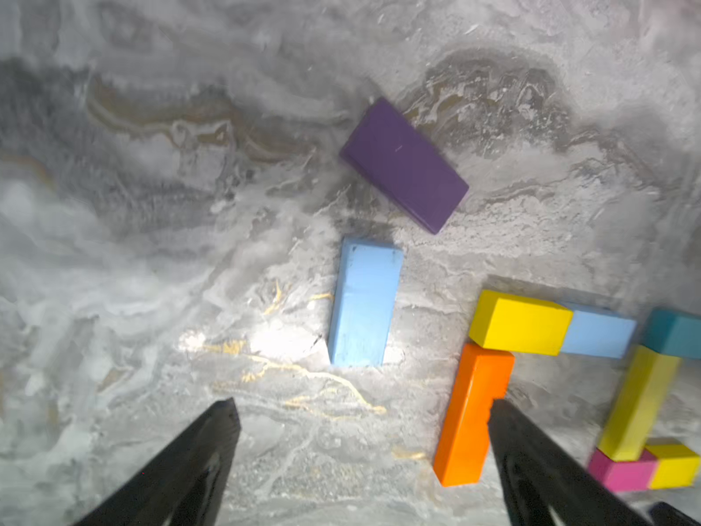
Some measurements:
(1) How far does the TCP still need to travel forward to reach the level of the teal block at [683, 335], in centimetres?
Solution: 11.8 cm
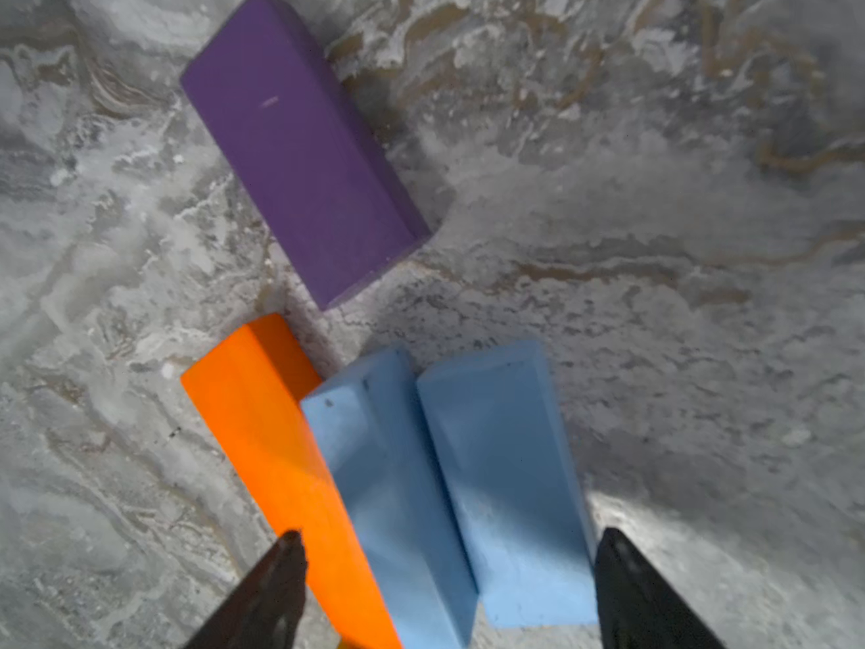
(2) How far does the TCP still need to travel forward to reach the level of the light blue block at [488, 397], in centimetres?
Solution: 1.3 cm
